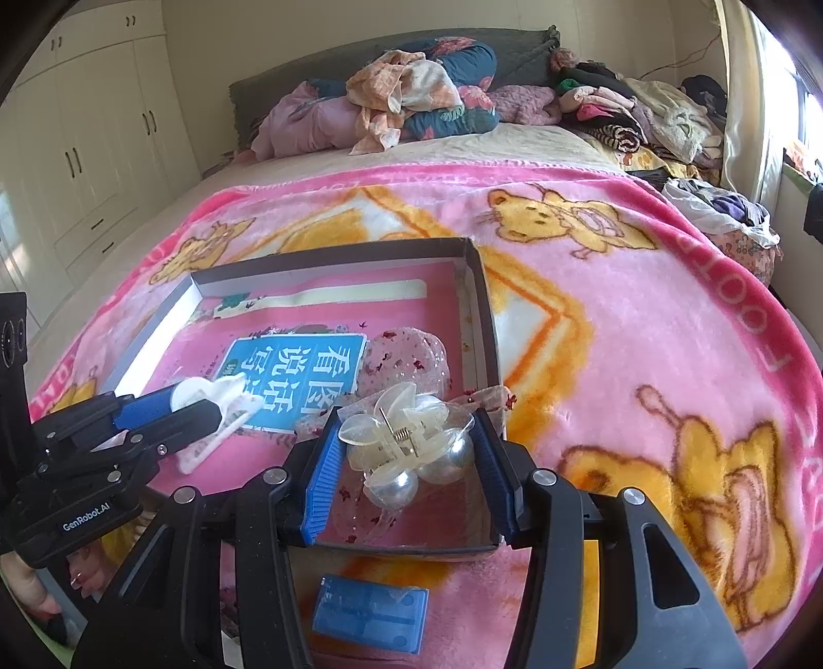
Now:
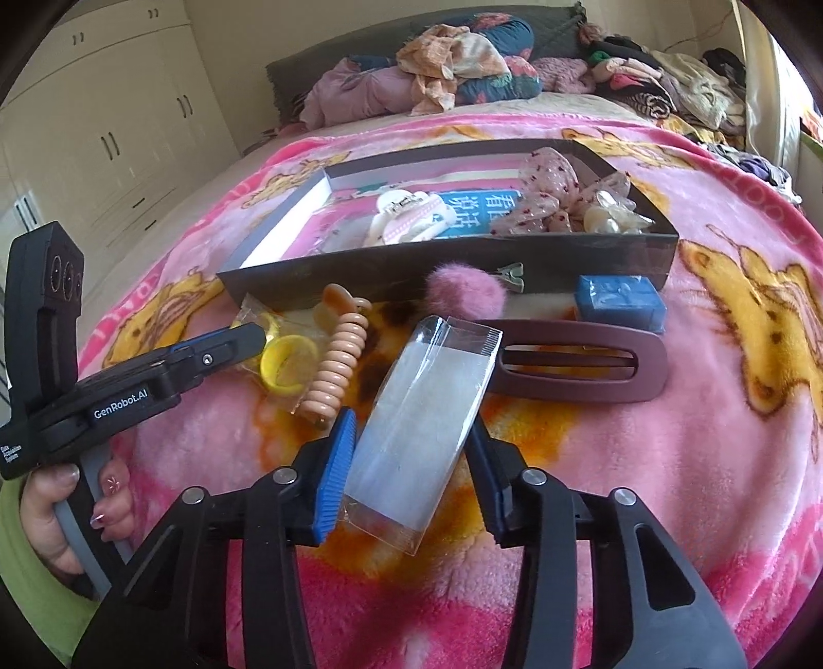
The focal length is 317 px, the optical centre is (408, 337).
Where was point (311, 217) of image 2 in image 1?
[171, 343]
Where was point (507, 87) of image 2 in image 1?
[458, 121]
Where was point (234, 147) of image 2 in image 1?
[195, 167]
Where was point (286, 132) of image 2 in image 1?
[240, 159]
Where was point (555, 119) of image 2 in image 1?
[494, 168]
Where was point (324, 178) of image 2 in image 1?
[192, 285]
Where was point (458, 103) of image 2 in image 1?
[403, 139]
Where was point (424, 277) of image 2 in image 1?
hidden
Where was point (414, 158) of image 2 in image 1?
[274, 267]
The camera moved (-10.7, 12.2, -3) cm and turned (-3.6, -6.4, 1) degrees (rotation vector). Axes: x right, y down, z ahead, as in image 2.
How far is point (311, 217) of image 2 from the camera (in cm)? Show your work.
Same point in image 1: (171, 343)
Lens distortion: too large to triangulate
Depth by eye ~ 31.7 cm
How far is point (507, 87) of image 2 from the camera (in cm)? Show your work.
Same point in image 1: (458, 121)
Lens distortion: too large to triangulate
Depth by eye ~ 83.2 cm
